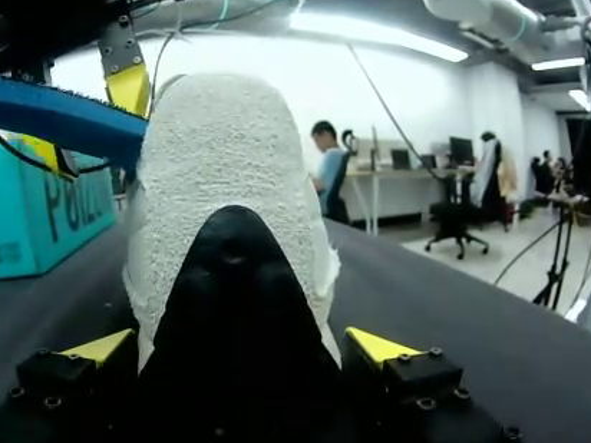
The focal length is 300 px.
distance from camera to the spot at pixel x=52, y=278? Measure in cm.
23.6 cm
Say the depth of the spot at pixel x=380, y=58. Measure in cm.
355.8 cm
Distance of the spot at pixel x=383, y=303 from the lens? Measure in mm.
189 mm
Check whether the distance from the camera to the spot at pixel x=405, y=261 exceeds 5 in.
yes
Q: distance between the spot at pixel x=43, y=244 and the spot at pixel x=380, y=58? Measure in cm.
424.7 cm
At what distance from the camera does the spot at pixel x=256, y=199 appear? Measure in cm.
8.8 cm
